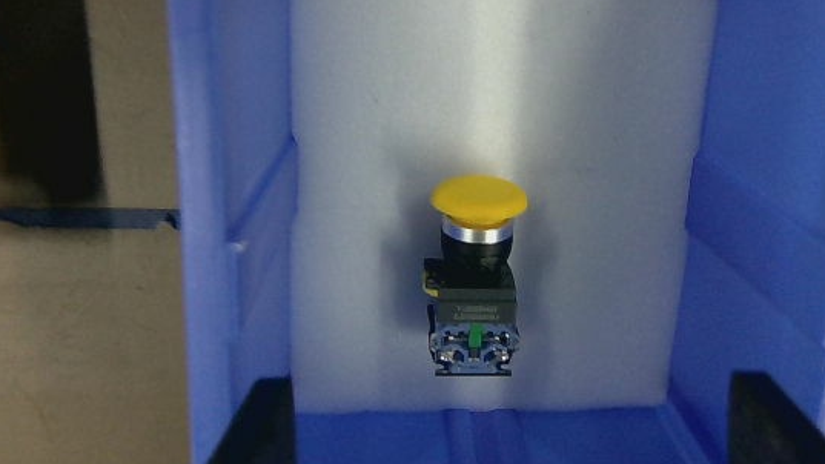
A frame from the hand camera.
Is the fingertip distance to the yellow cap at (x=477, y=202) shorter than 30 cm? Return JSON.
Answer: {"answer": true}
